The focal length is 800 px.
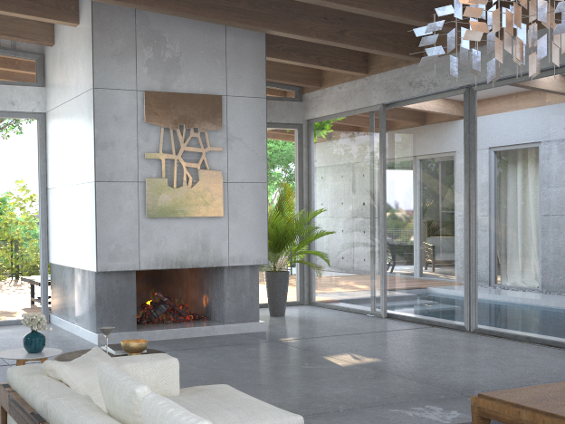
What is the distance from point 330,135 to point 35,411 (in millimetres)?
8230

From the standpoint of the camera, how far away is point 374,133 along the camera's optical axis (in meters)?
10.6

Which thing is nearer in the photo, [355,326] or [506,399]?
[506,399]

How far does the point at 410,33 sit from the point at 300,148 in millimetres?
2933

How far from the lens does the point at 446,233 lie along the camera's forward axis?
9.52 m

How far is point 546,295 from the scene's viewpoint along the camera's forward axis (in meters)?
8.25

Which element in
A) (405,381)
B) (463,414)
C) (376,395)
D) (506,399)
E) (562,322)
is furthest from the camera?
(562,322)

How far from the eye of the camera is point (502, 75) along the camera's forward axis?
858cm

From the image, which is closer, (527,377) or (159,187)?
(527,377)

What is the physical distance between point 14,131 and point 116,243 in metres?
2.62

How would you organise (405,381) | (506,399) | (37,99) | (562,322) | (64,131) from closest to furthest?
(506,399)
(405,381)
(562,322)
(64,131)
(37,99)

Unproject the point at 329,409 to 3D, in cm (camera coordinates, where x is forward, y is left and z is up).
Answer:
(552, -32, -135)

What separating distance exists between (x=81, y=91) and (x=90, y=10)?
2.92 feet

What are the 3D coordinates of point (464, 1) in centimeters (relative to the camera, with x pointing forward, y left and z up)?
(345, -75, 87)

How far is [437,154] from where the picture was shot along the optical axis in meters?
9.65

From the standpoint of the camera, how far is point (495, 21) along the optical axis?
11.6ft

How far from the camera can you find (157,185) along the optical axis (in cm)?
855

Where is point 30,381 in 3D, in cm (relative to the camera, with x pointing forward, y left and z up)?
(394, 127, -86)

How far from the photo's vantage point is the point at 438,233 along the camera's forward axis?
964 cm

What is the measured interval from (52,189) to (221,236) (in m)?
2.39

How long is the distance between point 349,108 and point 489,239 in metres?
2.96

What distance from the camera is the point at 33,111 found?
9.98 m
